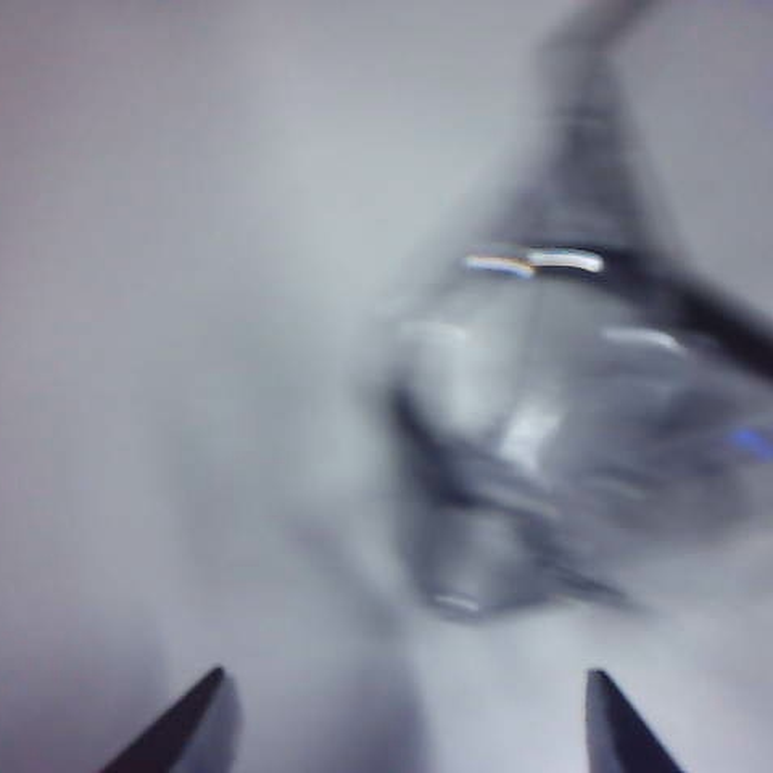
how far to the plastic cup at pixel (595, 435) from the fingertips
3.8 inches
